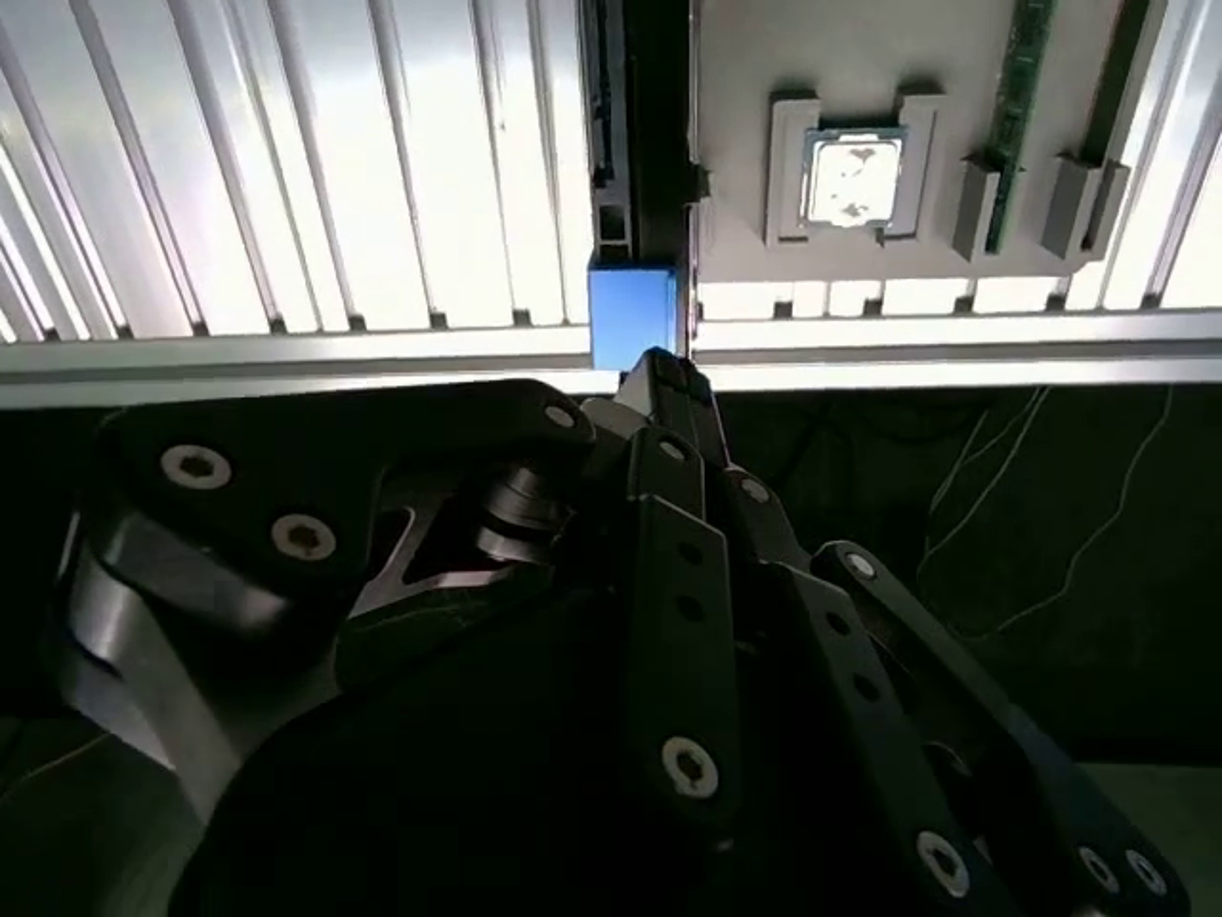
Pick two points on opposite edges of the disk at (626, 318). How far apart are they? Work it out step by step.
Physical span: about 2.0 cm
Endpoints: (590, 318), (676, 318)
Apparent span = 676 - 590 = 86 px
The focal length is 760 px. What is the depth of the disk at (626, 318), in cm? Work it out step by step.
Distance from the camera = focal length * physical span / apparent span = 760 * 2.0 / 86 = 17.7 cm
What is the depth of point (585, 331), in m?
0.354
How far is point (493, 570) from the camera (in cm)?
10.8
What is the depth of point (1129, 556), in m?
1.459
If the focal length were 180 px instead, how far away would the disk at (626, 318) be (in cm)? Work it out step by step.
Distance from the camera = focal length * physical span / apparent span = 180 * 2.0 / 86 = 4.2 cm
